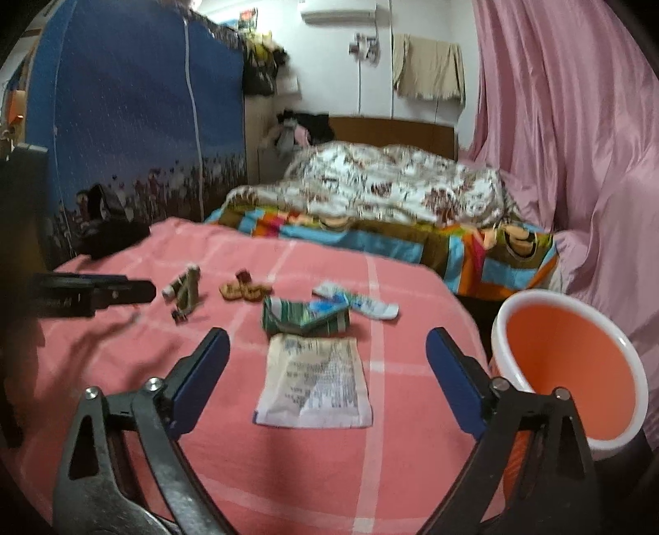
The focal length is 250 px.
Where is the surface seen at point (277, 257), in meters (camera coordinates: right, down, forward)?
(-0.057, -0.005, 0.307)

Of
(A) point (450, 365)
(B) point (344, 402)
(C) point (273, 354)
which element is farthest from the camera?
(C) point (273, 354)

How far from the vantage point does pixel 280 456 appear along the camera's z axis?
0.331ft

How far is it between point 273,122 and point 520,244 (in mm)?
2486

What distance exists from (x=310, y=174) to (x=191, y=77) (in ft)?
3.04

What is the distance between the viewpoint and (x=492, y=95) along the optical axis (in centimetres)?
111.4

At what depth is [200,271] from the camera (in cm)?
26.6

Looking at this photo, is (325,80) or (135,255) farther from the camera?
(325,80)

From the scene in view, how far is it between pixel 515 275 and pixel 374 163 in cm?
90.4

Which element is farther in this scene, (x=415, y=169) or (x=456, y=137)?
(x=456, y=137)

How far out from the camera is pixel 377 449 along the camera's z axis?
106 millimetres

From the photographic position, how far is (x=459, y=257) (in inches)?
22.87

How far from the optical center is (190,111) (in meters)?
1.04

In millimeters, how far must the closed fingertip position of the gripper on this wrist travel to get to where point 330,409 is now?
47

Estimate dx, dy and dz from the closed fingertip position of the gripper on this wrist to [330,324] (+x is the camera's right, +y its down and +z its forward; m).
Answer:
(0.003, 0.009, 0.050)

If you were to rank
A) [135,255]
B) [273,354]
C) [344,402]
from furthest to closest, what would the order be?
1. [135,255]
2. [273,354]
3. [344,402]

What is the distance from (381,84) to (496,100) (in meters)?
1.42

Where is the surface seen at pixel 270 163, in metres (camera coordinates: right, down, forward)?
(-0.493, -0.903, 2.157)

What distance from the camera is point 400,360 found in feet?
0.53

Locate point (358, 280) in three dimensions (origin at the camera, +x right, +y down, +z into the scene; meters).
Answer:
(0.036, 0.019, 0.259)

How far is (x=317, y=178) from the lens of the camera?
123.7 cm

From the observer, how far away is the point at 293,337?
0.550 ft

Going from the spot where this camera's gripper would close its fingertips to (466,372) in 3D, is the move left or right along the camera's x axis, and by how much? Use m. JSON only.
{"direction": "right", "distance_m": 0.048}

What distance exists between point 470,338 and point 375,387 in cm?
12.3

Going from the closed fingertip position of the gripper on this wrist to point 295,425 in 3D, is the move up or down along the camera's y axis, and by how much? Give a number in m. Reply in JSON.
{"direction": "down", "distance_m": 0.052}

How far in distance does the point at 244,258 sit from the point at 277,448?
0.784ft

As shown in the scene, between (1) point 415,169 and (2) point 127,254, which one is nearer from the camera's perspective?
(2) point 127,254
